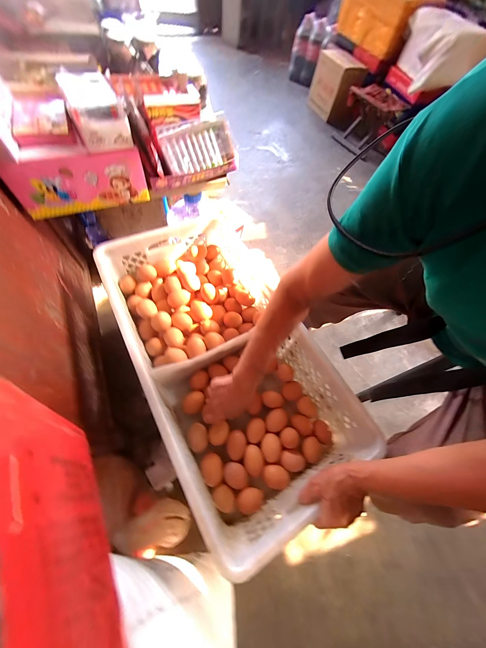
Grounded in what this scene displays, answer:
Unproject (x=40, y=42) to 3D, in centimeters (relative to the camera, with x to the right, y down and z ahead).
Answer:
(-40.2, -55.9, 45.7)

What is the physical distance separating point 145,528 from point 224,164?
82.1 cm

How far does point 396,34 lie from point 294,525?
83.64 inches

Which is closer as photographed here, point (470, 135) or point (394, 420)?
point (470, 135)

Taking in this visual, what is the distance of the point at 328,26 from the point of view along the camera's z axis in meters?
1.37

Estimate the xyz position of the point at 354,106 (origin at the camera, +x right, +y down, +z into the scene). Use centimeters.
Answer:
(66.5, -129.4, 137.1)

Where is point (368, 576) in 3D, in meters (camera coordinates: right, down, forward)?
(0.321, 0.648, 0.589)

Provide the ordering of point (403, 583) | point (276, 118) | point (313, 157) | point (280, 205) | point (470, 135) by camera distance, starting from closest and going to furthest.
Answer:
point (470, 135), point (403, 583), point (280, 205), point (313, 157), point (276, 118)

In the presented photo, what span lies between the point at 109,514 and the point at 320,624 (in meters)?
0.56

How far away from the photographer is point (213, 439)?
491 mm

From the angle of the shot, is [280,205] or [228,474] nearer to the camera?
[228,474]

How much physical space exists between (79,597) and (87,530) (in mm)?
42

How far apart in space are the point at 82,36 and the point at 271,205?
0.85 metres

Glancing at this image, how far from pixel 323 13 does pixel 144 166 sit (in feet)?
6.23

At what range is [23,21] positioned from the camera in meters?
0.43

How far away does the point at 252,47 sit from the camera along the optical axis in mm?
1598

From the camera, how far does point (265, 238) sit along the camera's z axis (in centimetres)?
106.8

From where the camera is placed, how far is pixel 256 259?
0.99m

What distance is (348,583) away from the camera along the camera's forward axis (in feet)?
1.90

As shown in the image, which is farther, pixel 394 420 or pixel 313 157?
pixel 313 157

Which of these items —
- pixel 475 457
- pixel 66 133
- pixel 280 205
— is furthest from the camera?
pixel 280 205

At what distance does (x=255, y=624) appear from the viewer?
0.50 meters

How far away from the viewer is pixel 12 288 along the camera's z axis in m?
0.34
